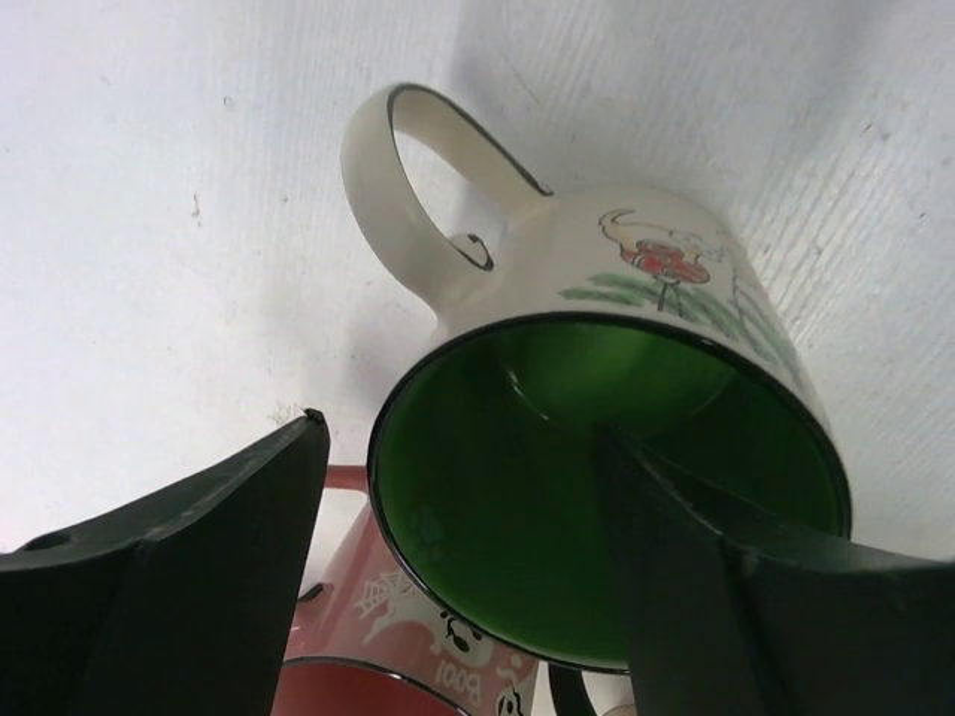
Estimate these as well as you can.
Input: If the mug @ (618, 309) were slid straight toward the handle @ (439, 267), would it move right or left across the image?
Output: left
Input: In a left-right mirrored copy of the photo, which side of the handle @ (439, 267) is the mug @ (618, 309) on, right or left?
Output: left
